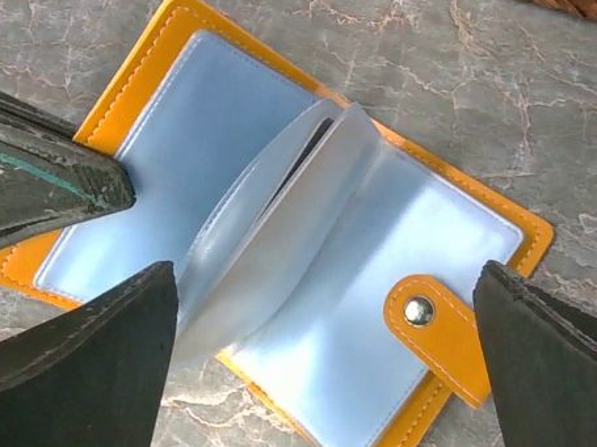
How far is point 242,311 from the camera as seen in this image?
163 millimetres

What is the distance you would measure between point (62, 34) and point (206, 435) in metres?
0.190

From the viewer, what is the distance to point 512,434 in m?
0.119

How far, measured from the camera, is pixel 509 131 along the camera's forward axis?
0.188m

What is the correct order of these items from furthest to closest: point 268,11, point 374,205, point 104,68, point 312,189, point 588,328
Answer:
1. point 104,68
2. point 268,11
3. point 374,205
4. point 312,189
5. point 588,328

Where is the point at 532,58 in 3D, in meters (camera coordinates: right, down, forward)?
(0.081, -0.057, 0.189)

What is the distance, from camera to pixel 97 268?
0.169 m

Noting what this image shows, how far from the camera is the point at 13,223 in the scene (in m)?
0.156

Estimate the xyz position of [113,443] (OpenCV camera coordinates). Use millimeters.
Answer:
(-34, 41, 108)

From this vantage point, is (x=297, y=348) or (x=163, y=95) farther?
(x=297, y=348)

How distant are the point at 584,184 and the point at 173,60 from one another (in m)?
0.132

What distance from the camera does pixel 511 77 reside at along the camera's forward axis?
191mm

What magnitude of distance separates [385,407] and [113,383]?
9.4cm

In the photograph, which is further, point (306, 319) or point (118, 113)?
point (306, 319)

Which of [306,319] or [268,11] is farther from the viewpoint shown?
[268,11]

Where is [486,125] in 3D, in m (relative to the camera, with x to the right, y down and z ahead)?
(0.065, -0.034, 0.192)

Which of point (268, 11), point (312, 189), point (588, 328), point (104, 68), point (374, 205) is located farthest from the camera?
point (104, 68)

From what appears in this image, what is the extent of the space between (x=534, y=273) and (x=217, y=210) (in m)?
0.104

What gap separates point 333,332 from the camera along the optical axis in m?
0.179

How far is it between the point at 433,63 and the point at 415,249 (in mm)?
75

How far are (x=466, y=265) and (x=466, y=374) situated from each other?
0.100ft

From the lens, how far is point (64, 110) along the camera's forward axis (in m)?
0.259

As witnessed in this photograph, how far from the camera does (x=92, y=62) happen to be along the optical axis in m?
0.258
